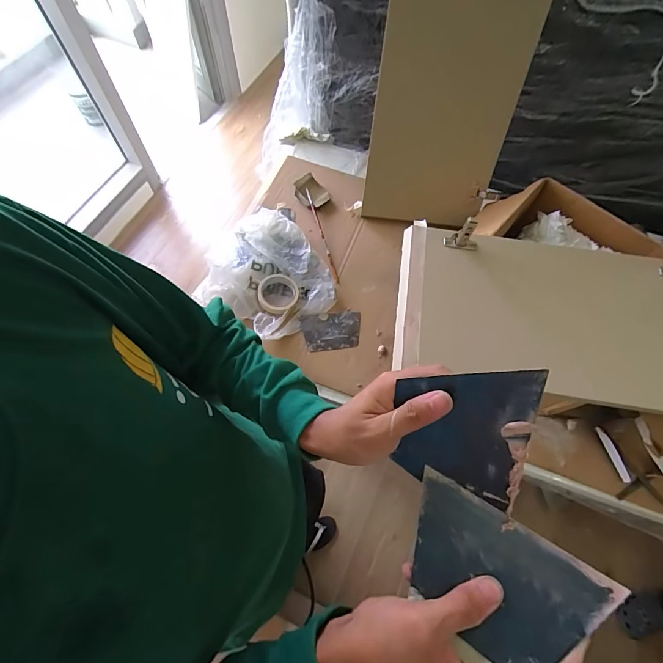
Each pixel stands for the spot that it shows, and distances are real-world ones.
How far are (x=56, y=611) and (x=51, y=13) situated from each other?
5.965 feet

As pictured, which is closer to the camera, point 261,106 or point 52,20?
point 52,20

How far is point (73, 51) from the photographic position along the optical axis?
1380 mm

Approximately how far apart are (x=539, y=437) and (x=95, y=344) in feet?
2.821

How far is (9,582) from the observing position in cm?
18.2

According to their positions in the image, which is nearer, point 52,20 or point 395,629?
point 395,629

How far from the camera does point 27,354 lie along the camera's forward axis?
0.219 m

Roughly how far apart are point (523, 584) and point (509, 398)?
0.440 feet

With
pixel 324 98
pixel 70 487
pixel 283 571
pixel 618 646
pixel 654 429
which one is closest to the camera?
pixel 70 487

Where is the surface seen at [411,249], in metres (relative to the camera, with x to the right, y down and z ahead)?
(0.155, -0.158, 0.705)

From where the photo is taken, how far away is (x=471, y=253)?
761 millimetres

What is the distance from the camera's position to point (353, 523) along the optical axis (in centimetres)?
145.1

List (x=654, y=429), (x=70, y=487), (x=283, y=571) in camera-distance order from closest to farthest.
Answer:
1. (x=70, y=487)
2. (x=283, y=571)
3. (x=654, y=429)

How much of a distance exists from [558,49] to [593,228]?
38.6 cm

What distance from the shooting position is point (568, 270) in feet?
2.412

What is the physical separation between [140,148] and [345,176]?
131.7 cm

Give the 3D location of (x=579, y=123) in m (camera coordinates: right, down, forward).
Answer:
(0.573, -0.481, 0.846)

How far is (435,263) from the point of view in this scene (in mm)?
787

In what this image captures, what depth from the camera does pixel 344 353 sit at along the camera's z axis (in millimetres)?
840

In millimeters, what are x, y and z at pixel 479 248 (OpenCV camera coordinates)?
(304, -170, 748)

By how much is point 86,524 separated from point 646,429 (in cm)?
90.5

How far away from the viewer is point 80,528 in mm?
219

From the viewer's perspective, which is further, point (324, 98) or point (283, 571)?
point (324, 98)
